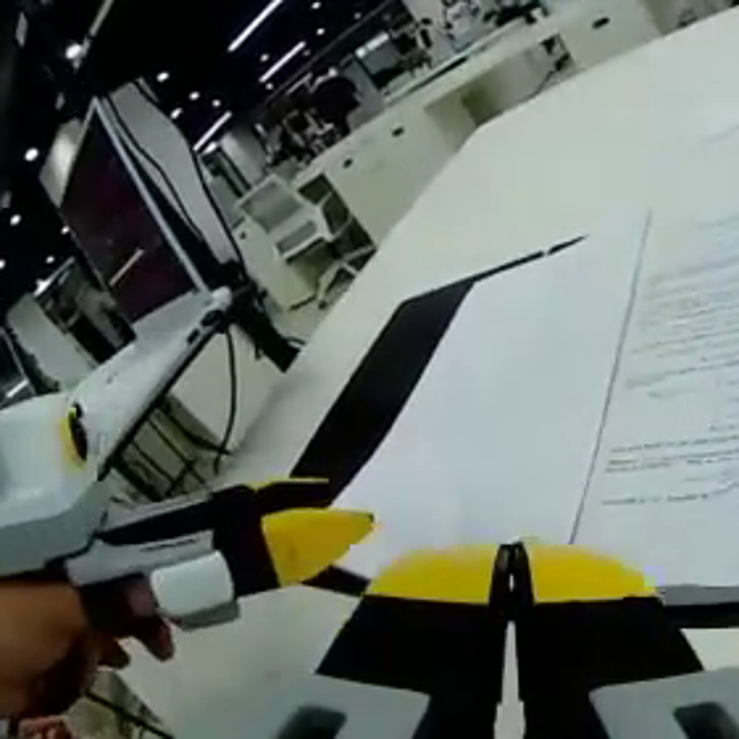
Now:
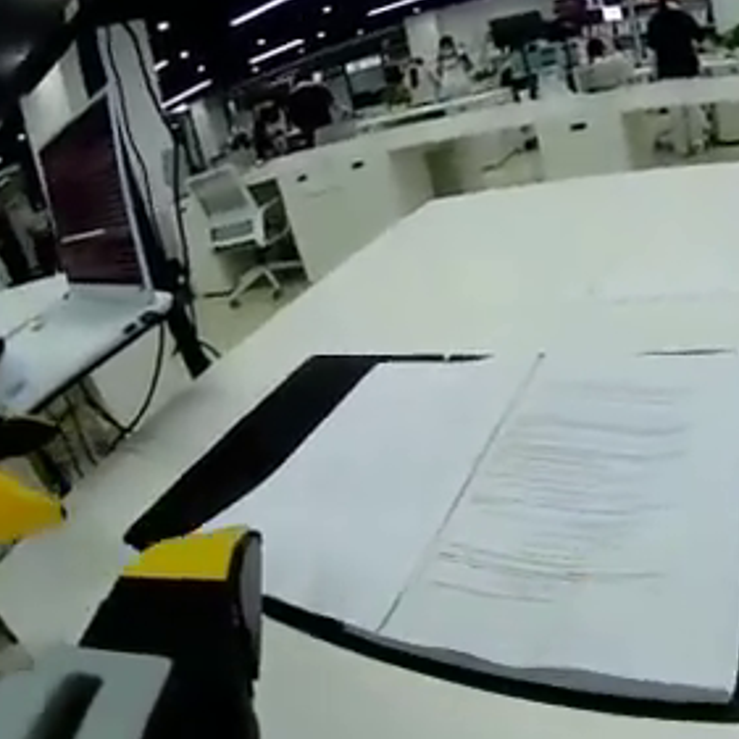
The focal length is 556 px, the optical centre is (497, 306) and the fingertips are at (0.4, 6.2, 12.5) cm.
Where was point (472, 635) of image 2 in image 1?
[684, 557]
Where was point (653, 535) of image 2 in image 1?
out of view
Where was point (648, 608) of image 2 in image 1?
out of view
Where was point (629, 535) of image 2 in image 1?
out of view
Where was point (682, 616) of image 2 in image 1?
out of view
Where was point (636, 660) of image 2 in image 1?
out of view
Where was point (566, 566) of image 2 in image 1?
out of view
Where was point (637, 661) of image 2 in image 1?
out of view
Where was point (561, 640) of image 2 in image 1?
out of view
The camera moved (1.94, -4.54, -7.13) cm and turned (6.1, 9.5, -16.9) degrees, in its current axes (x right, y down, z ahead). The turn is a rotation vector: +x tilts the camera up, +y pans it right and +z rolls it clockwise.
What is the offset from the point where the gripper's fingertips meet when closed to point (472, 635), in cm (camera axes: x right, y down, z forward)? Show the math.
Match in image 1: (684, 557)
Lens distortion: too large to triangulate
Depth ≈ 25.1 cm
Right of the camera ≈ -1.3 cm
Down from the camera ≈ 17.0 cm
From the fingertips = (right, down, depth) − fingertips = (-1.3, 17.0, 25.1) − (0.4, 6.2, 12.5) = (-1.7, 10.8, 12.6) cm
If I closed now, would that point be between the fingertips? no
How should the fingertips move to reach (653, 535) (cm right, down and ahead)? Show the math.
Match in image 1: out of view, so can't triangulate
Depth ≈ 28.7 cm
Right of the camera ≈ 8.8 cm
Down from the camera ≈ 12.9 cm
From the fingertips = (right, down, depth) − fingertips = (8.8, 12.9, 28.7) − (0.4, 6.2, 12.5) = (8.4, 6.7, 16.2) cm
If I closed now, would that point be between the fingertips? no
